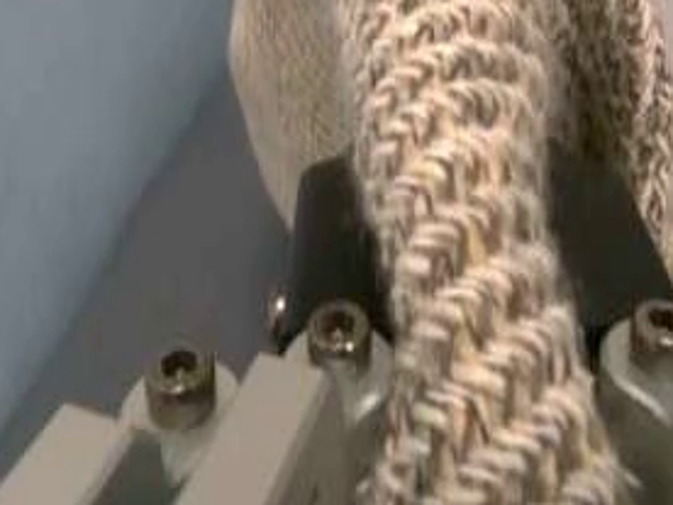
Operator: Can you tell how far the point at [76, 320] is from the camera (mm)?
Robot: 618 millimetres
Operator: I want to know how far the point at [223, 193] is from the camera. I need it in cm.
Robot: 63.9 centimetres
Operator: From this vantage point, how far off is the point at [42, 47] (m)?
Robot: 0.548 metres
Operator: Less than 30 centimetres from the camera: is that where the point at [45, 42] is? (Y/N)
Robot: N
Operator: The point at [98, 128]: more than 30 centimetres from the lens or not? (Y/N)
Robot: Y
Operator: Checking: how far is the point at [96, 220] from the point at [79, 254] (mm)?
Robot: 23 millimetres
